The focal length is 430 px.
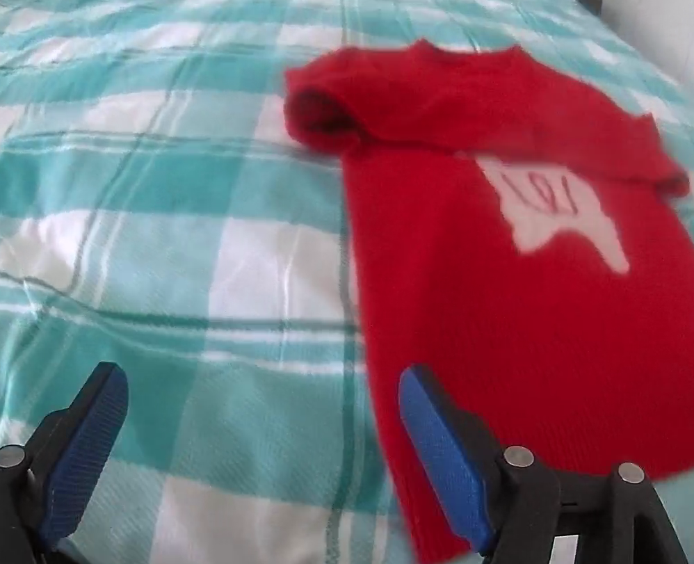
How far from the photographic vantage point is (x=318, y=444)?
205 millimetres

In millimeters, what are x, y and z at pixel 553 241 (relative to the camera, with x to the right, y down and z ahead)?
(165, -28, 311)

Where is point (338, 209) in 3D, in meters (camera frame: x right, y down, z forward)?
(-0.006, -0.053, 0.312)

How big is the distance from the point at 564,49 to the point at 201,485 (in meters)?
0.792

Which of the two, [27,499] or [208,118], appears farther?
[208,118]

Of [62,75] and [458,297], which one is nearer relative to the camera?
[458,297]

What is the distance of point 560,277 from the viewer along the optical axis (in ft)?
0.939

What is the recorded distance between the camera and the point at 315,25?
50.6 cm

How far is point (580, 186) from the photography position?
360 millimetres

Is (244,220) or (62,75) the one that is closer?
(244,220)

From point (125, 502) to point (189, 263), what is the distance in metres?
0.155

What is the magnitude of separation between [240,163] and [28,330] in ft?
0.680

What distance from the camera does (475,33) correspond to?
57.4cm

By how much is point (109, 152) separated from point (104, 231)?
0.098 m

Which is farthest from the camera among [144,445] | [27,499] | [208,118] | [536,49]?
[536,49]

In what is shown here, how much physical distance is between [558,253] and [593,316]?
0.191ft

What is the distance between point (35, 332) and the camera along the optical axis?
8.08 inches

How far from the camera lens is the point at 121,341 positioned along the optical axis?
223 millimetres

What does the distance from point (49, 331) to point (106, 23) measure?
0.544 metres

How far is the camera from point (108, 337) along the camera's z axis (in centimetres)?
22.1

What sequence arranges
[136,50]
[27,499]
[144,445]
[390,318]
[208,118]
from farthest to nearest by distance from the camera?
[136,50]
[208,118]
[390,318]
[144,445]
[27,499]

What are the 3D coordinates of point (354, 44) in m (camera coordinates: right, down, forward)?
(0.021, -0.294, 0.479)

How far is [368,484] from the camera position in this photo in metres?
0.196
